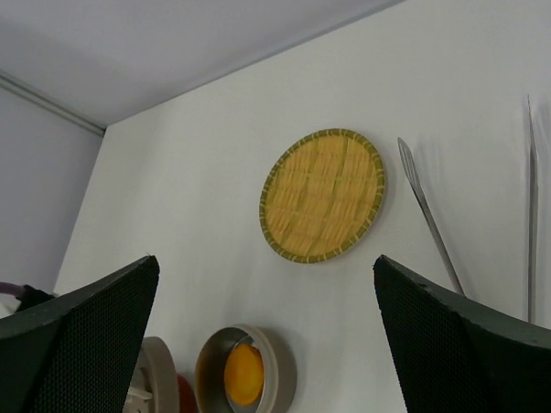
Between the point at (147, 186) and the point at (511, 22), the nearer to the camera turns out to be the point at (511, 22).
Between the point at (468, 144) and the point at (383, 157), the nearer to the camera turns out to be the point at (468, 144).
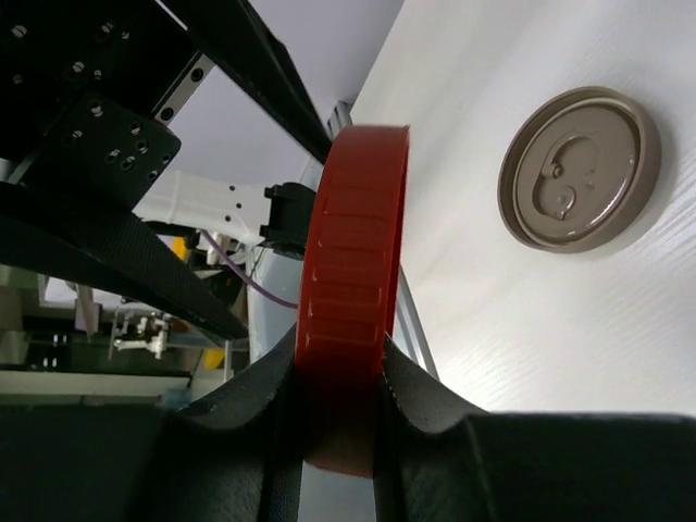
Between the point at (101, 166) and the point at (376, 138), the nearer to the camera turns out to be the point at (376, 138).
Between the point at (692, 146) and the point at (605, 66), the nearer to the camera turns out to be the point at (692, 146).
